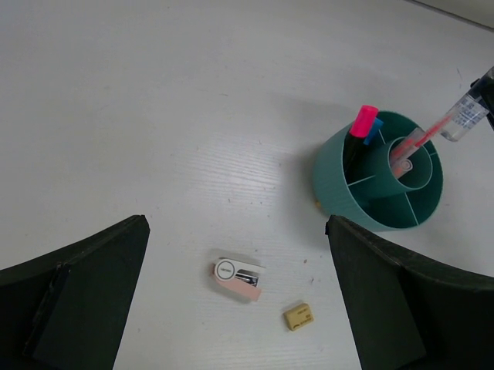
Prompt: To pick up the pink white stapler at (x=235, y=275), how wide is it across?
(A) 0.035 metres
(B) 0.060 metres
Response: (A)

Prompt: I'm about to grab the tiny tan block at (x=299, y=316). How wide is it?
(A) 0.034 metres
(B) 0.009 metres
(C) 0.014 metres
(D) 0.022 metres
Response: (A)

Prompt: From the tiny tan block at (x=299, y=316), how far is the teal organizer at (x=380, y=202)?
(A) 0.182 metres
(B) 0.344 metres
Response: (A)

